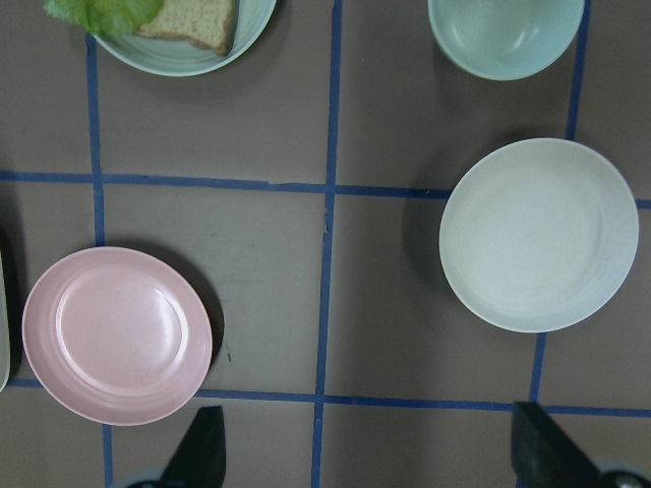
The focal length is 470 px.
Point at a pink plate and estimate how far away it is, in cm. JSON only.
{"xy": [118, 338], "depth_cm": 52.4}
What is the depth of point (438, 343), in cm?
52.5
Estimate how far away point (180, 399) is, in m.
0.52
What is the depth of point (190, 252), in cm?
50.7
